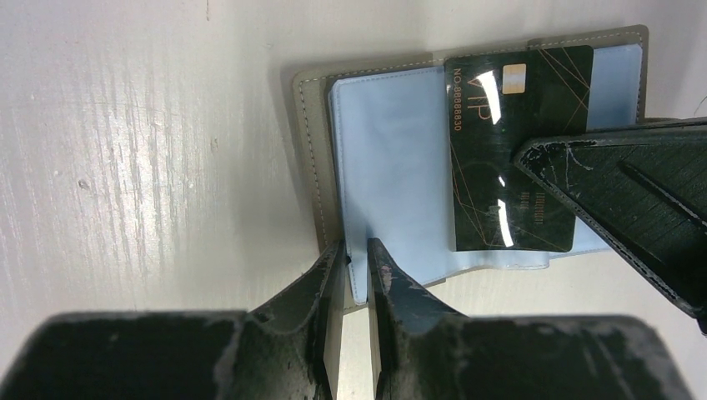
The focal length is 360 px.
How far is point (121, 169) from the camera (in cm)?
12.0
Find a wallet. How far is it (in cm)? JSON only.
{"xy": [430, 262], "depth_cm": 17.0}
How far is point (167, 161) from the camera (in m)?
0.123
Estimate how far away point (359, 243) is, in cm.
15.5
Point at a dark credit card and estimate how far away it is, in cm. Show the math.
Location: (516, 92)
Edges: (519, 52), (519, 249)
Size in the image = 249 - 52 = 197 px
True size ≈ 8.4 cm
Distance = focal length * true size / size in the image = 360 * 8.4 / 197 = 15.4 cm
